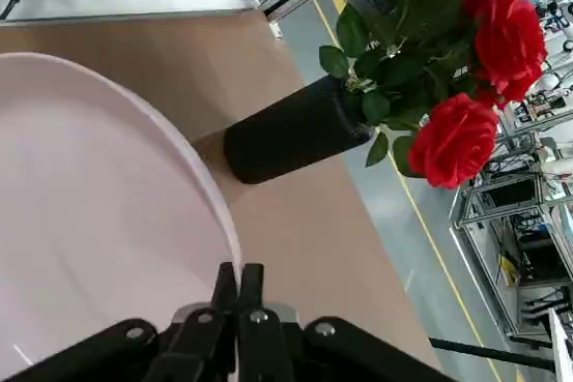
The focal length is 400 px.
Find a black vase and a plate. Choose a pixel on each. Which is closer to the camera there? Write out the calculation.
Black vase: pixel (314, 124), depth ≈ 47.8 cm
Plate: pixel (82, 217), depth ≈ 18.8 cm
Depths: 18.8 < 47.8
Answer: plate
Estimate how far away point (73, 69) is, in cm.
15.3
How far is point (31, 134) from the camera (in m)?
0.18
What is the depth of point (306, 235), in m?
0.64
